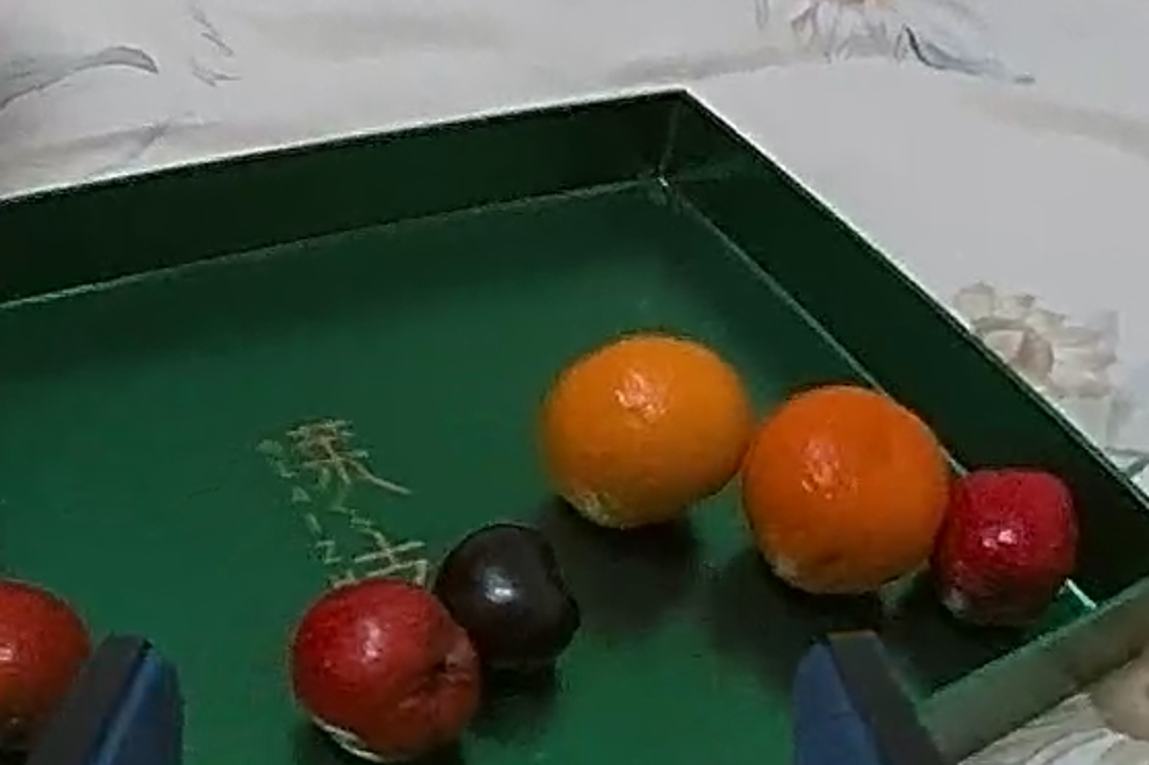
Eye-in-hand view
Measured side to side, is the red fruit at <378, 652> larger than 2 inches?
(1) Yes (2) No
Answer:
2
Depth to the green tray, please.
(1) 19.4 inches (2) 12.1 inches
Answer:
2
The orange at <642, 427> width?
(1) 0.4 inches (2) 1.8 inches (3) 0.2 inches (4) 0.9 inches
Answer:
2
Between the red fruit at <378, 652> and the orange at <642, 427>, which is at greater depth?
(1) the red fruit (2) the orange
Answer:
2
